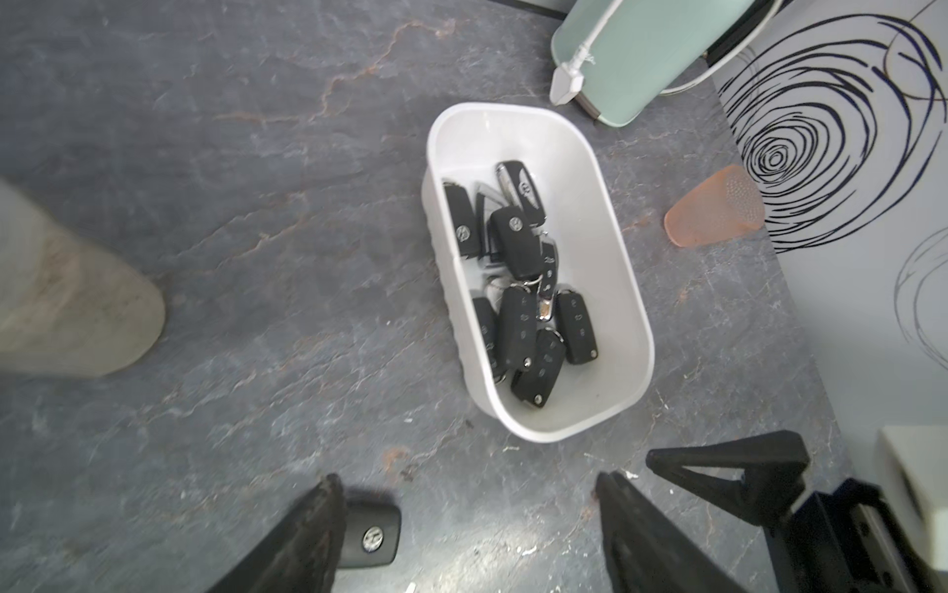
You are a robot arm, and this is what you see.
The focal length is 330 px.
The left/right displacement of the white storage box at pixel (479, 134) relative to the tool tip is 8 mm to the right.
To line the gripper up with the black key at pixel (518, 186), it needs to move 47 mm to the right.
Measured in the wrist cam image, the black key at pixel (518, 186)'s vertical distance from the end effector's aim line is 34 mm up.
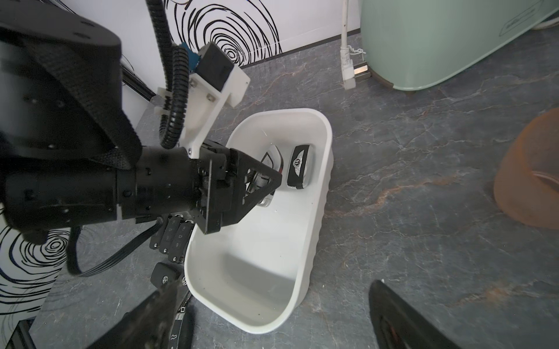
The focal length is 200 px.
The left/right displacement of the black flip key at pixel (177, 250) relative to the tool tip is 166 mm to the left.
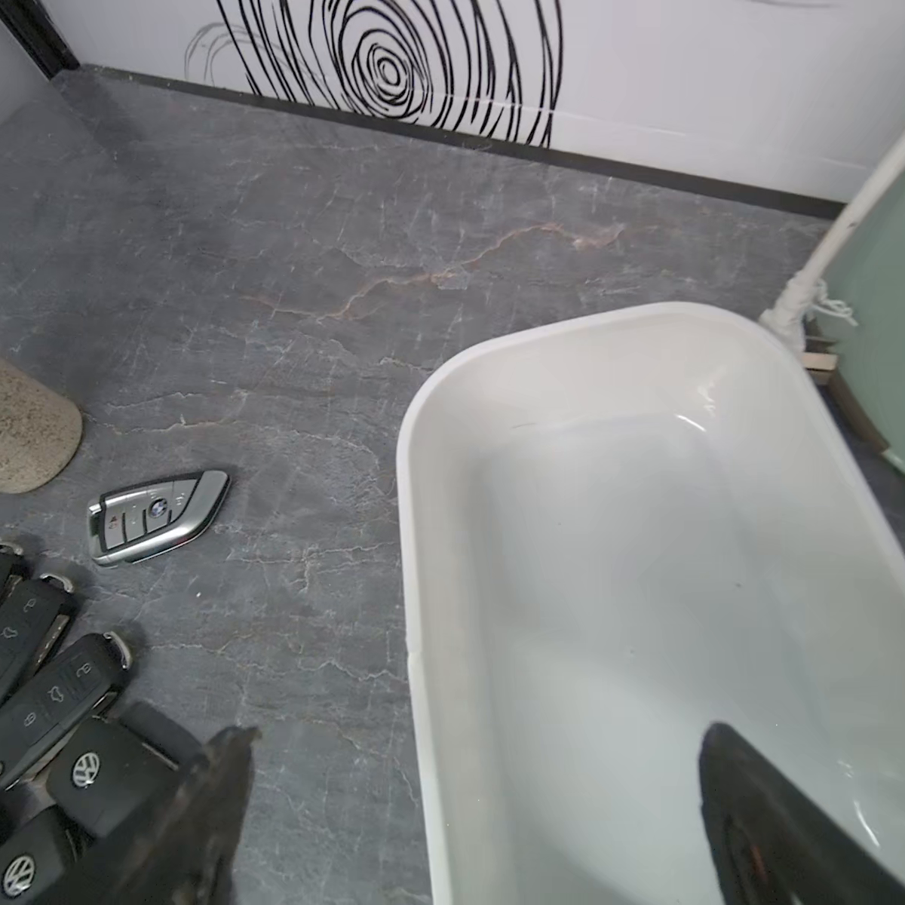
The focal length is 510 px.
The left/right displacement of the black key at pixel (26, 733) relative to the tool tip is 205 mm to the left.
